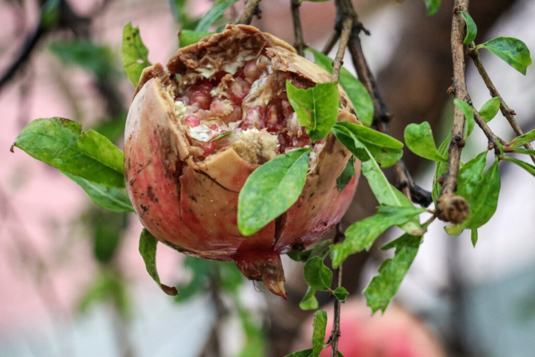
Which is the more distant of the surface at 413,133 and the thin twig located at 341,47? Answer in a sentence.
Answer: The thin twig located at 341,47 is the more distant one.
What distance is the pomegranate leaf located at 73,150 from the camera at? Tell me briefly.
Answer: I'd estimate 30.5 centimetres.
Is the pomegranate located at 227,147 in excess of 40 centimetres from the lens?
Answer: nope
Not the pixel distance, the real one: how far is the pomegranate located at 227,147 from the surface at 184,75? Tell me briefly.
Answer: It comes to 4.8 centimetres.
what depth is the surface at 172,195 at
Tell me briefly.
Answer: 28.2 centimetres from the camera.
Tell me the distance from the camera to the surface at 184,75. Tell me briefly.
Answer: Looks like 31.1 centimetres.
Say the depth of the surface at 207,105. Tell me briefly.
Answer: 30.9 centimetres from the camera.
